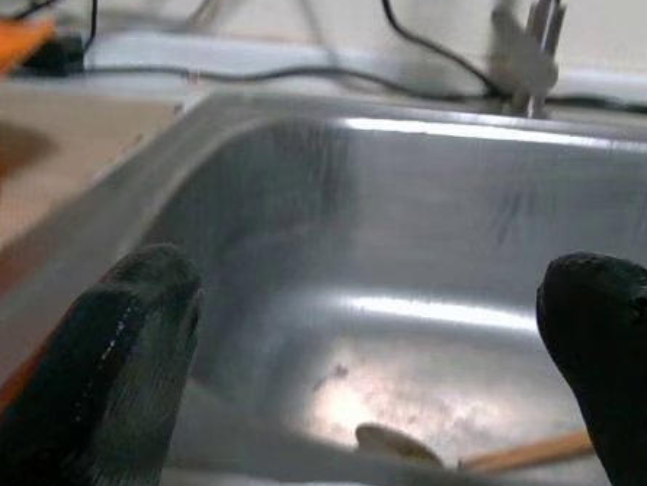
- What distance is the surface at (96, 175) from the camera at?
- 29.5 cm
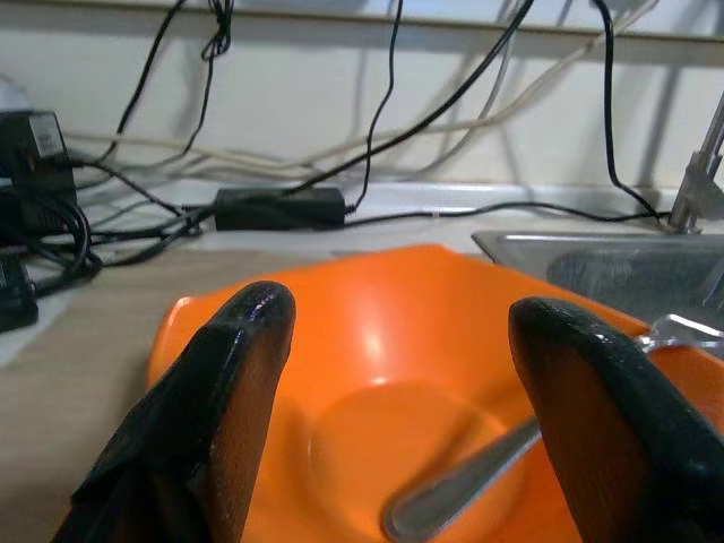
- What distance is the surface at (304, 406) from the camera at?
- 21.1 cm
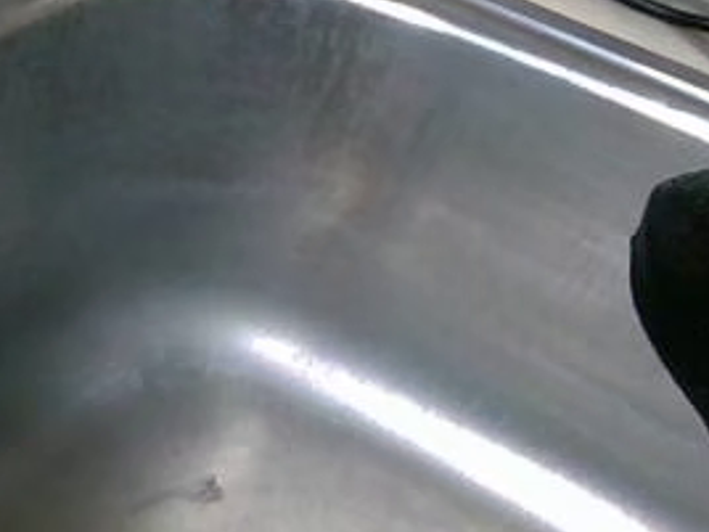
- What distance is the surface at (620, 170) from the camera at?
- 39.8 cm
